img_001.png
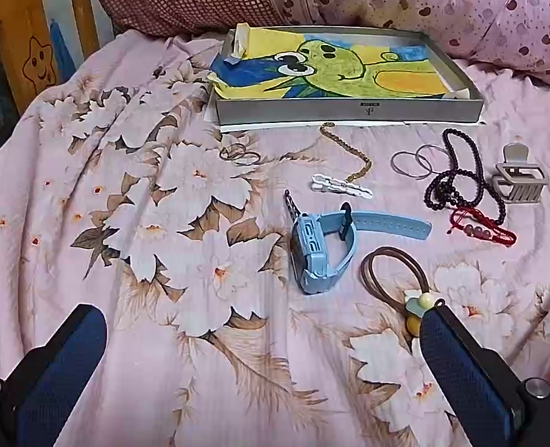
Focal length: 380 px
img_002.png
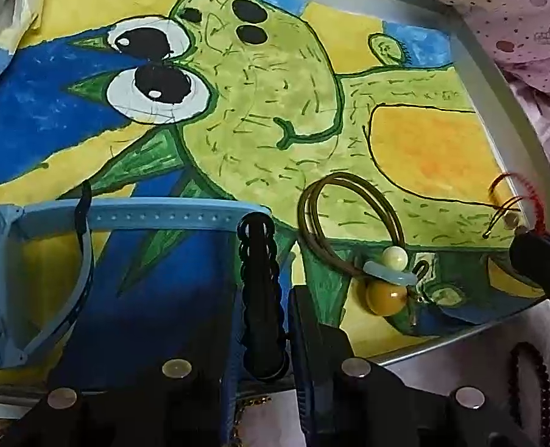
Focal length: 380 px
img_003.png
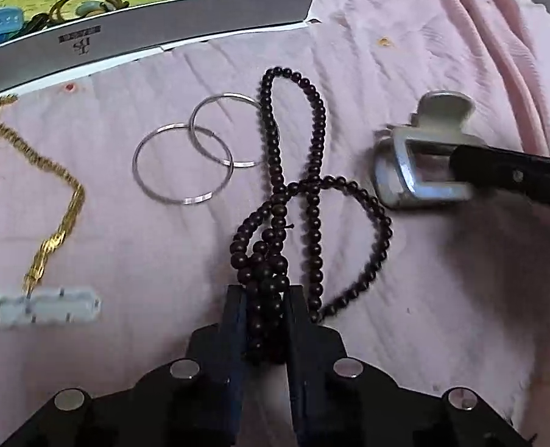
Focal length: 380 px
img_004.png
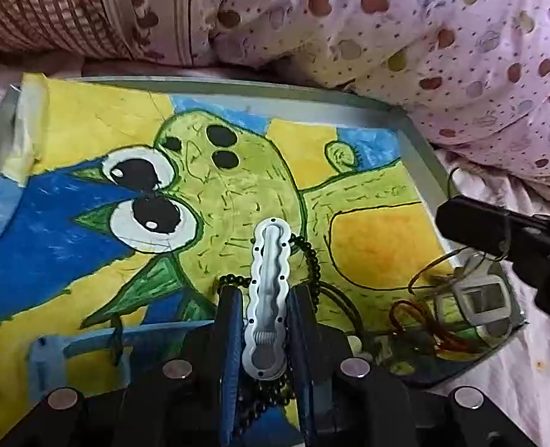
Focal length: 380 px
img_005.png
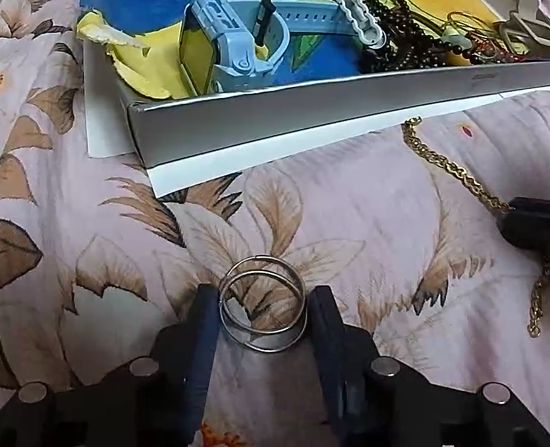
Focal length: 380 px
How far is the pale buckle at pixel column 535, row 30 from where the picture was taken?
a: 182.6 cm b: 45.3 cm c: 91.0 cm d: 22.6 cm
d
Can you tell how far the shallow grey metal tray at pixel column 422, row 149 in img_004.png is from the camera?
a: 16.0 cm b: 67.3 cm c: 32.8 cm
c
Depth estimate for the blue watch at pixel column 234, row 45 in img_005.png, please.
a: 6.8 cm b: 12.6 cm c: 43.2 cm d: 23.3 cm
b
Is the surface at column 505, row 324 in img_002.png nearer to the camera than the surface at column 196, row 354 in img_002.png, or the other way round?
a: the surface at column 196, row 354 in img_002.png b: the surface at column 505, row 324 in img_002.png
a
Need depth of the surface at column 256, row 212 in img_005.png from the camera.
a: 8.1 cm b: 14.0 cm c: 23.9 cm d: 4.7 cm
b
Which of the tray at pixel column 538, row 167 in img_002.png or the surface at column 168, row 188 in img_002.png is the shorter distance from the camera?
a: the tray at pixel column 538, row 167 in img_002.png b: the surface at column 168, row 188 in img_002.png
b
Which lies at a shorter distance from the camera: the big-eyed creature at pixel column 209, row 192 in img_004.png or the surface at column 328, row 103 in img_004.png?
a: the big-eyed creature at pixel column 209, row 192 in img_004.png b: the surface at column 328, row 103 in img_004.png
a
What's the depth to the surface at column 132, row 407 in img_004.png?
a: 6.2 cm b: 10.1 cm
a
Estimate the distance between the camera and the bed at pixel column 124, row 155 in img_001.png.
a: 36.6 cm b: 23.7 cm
a
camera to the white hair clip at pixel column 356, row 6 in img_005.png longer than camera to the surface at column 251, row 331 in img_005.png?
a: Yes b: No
a
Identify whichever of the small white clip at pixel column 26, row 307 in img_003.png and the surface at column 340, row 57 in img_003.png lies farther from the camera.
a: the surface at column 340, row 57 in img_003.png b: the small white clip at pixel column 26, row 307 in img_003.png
a
